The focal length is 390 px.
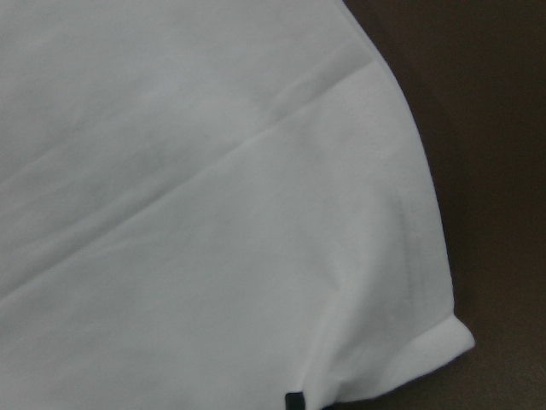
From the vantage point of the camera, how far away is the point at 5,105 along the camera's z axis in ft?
0.560

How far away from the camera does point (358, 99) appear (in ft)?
0.567

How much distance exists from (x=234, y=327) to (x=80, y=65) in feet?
0.431

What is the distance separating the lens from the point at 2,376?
0.167m

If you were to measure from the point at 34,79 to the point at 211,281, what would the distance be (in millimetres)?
116

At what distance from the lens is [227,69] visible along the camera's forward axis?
172 mm

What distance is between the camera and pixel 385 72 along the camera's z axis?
0.570 feet

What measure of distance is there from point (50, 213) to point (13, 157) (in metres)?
0.029

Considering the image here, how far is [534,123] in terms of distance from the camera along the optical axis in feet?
0.570

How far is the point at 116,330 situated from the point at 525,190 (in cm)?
18.7

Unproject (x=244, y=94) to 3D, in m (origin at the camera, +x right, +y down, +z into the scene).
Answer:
(-0.013, -0.048, 0.172)

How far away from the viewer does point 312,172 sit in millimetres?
172

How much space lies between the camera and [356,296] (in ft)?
0.531

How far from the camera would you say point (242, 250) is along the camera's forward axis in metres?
0.171

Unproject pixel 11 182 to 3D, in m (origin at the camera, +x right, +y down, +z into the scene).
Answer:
(-0.113, -0.009, 0.170)

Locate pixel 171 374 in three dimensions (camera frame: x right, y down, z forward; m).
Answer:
(-0.044, 0.073, 0.168)

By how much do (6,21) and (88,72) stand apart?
0.140 feet

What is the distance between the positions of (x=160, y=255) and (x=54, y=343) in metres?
0.059
